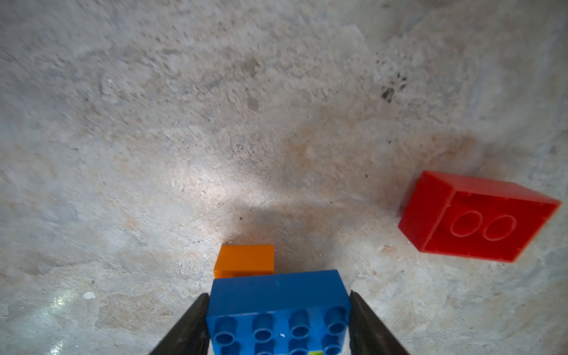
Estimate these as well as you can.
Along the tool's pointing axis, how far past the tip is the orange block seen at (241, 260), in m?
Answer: Projected onto the approach axis, the distance from the fingertips to the orange block seen at (241, 260) comes to 0.018m.
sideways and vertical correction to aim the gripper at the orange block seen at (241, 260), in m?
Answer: Lining up the fingers on the orange block seen at (241, 260) means moving them 0.019m to the left and 0.006m up.
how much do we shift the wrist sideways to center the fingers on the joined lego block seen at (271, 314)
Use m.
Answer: To be in line with the joined lego block seen at (271, 314), the fingertips should slide 0.002m to the left.
